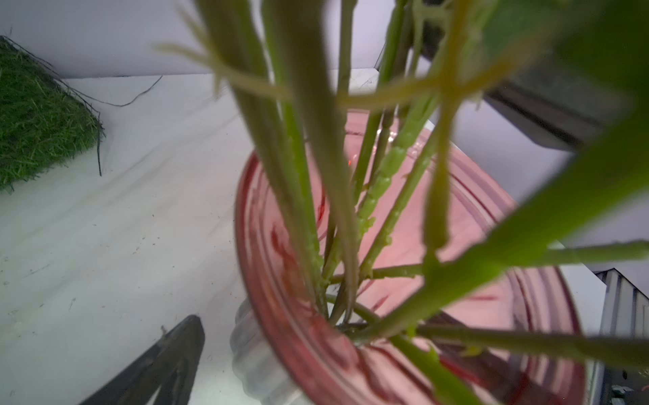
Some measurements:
Q: Camera-to-spot at <88, 316> range, in mm?
A: approximately 193 mm
Q: Does the gap between the lens and the spot at <75, 170> exceed 100 mm? Yes or no?
A: yes
Q: When you look at this photo, can you tell me which of the two, the spot at <114, 383> or the spot at <172, 167>, is positioned farther away from the camera that took it?
A: the spot at <172, 167>
Q: which is deeper the spot at <240, 64> or the spot at <59, 116>
A: the spot at <59, 116>
Q: the depth at the spot at <99, 93>, in mm?
A: approximately 330 mm
Q: Estimate the distance that separates the spot at <240, 64> and the spot at <75, 170>. (Unit: mm)
A: approximately 344 mm
